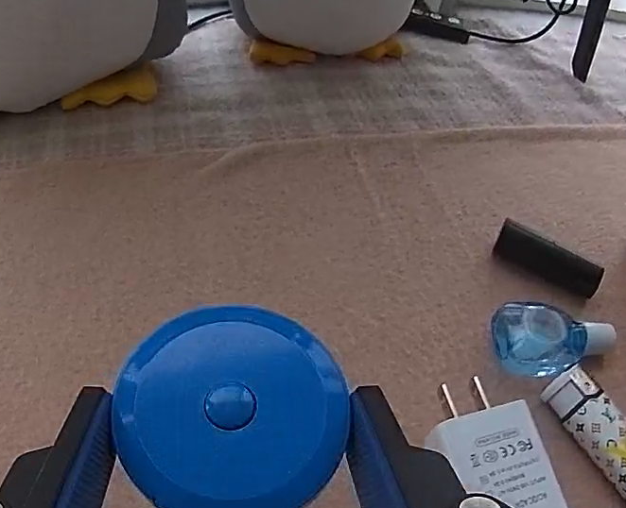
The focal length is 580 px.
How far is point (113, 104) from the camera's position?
30.5 centimetres

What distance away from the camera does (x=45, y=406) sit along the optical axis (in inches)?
7.09

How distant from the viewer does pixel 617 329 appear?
230mm

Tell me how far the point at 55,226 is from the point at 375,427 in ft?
0.613

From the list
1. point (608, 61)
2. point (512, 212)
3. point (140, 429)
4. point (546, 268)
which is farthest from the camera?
point (608, 61)

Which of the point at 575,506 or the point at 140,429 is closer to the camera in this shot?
the point at 140,429

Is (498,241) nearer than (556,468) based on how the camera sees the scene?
No

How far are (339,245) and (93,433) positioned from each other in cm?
16.2

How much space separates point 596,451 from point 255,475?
142 mm

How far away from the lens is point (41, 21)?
256mm

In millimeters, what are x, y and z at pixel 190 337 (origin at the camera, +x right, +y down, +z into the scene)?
(-25, 17, 117)

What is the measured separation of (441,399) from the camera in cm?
20.0

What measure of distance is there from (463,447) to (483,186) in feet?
0.509

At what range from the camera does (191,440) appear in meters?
0.103

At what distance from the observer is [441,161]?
293mm

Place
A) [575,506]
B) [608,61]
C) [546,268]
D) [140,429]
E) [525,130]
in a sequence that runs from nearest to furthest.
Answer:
[140,429]
[575,506]
[546,268]
[525,130]
[608,61]

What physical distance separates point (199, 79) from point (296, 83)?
5.8 cm

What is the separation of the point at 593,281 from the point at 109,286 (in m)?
0.202

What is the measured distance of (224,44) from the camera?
1.178 feet

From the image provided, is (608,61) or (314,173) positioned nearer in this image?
(314,173)

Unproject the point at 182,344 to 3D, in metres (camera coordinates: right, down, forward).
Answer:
(-0.026, 0.018, 0.116)

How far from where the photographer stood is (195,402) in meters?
0.108

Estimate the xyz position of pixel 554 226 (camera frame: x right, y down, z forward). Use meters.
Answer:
(0.119, -0.013, 0.270)
